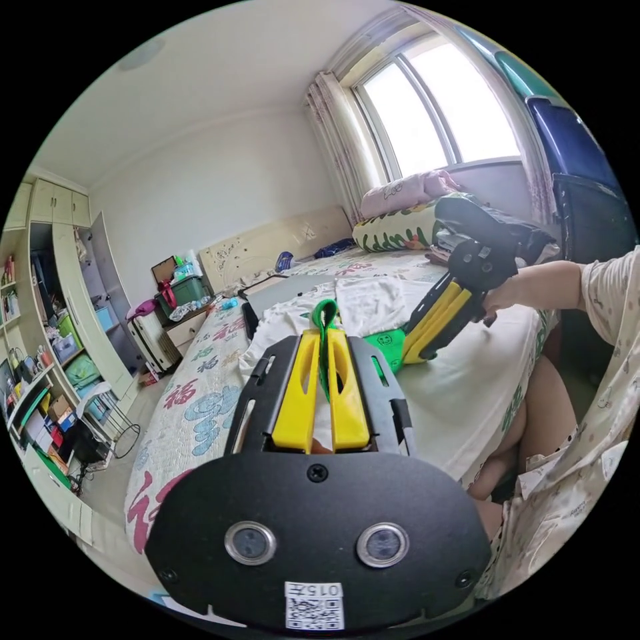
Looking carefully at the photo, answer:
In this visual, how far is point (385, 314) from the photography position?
767 millimetres

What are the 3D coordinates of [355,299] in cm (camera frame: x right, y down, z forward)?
(17.3, -14.8, 101.1)

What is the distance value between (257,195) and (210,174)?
127.4cm

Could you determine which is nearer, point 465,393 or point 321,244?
point 465,393

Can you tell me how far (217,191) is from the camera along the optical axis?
3092mm

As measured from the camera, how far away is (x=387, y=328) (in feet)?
2.17

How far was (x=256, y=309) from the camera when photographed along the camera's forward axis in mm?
1654

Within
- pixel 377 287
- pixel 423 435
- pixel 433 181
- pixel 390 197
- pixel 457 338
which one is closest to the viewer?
pixel 423 435

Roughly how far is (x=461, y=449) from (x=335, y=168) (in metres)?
4.91

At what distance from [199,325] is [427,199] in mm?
3891

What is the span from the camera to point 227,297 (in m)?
3.15

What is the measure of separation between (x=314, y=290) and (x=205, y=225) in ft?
11.87

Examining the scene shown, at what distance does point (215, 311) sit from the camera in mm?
2516

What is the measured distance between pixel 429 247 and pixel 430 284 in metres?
1.22

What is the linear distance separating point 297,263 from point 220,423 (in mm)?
3896

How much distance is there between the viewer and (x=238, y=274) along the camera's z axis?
3736mm

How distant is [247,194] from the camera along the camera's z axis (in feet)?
11.08

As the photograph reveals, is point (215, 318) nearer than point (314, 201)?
Yes

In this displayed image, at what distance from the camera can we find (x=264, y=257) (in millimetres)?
3883

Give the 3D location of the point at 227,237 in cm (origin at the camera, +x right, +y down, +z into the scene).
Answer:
(-212.9, -195.6, 351.6)

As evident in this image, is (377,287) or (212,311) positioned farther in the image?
(212,311)

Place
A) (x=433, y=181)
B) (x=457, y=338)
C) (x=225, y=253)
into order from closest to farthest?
(x=457, y=338) → (x=433, y=181) → (x=225, y=253)

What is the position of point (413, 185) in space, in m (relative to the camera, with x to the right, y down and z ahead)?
(1.061, -1.671, 1.686)
